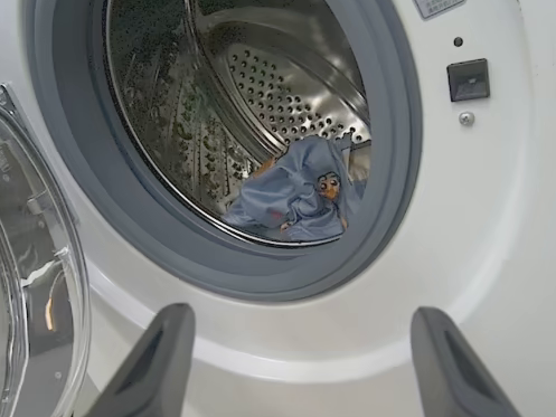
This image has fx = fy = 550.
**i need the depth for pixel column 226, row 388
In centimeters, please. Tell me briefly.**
The estimated depth of pixel column 226, row 388 from the camera is 51.9 cm.

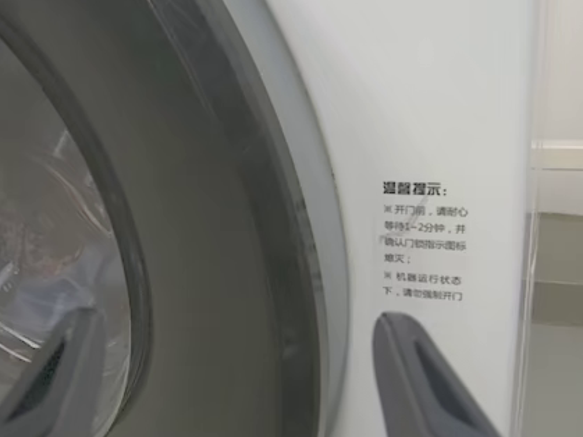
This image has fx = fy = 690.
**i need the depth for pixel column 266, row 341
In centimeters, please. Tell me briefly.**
The estimated depth of pixel column 266, row 341 from the camera is 23.1 cm.

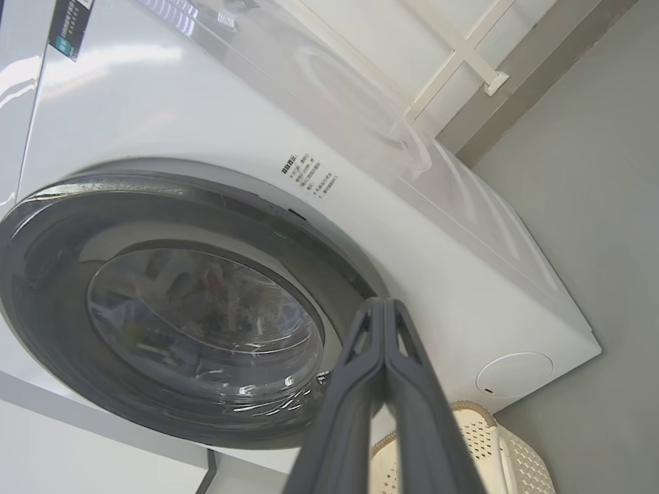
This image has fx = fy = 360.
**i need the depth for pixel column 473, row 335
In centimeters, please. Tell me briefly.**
The estimated depth of pixel column 473, row 335 from the camera is 41.4 cm.

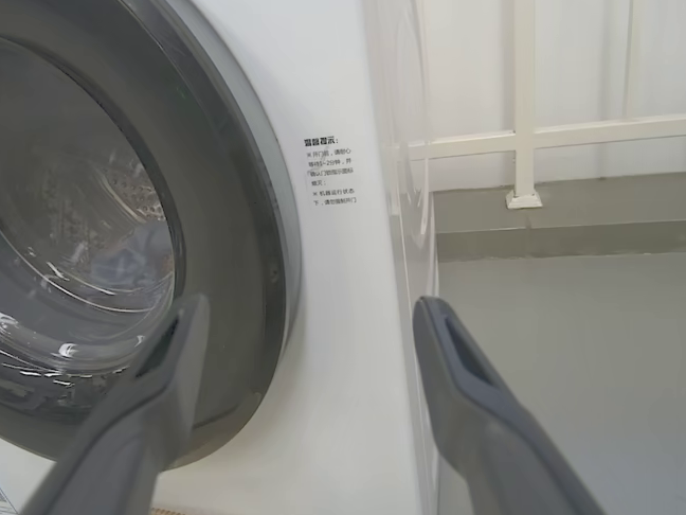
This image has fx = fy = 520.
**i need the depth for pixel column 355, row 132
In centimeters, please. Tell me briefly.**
The estimated depth of pixel column 355, row 132 from the camera is 31.2 cm.

